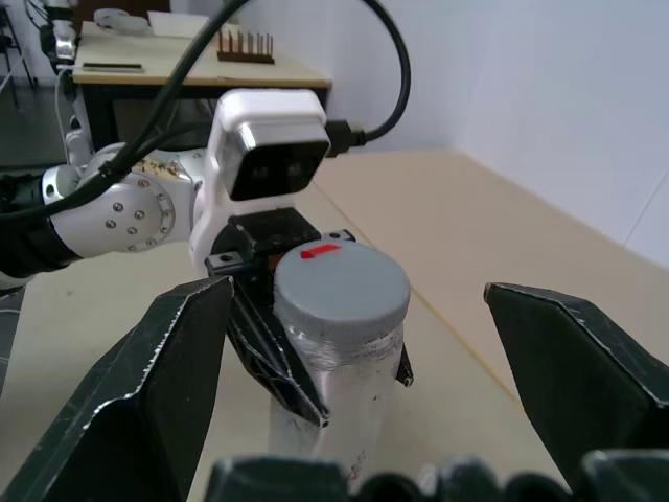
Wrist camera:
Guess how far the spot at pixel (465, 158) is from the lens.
~87.3 centimeters
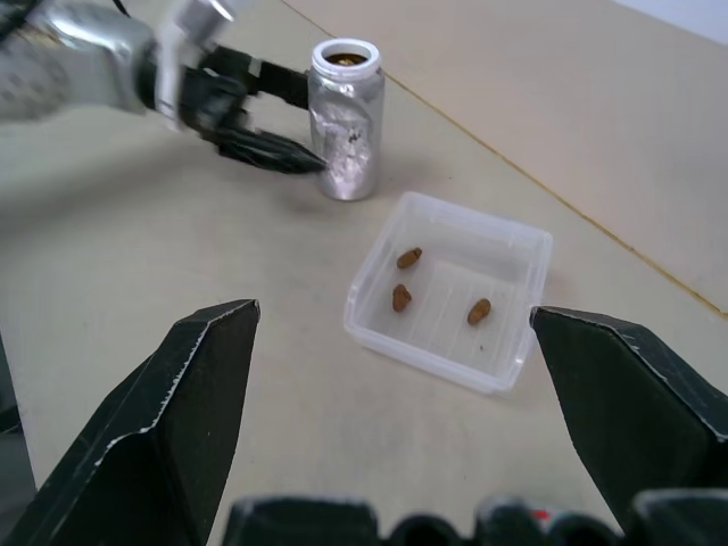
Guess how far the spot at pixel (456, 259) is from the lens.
~31.6 centimeters
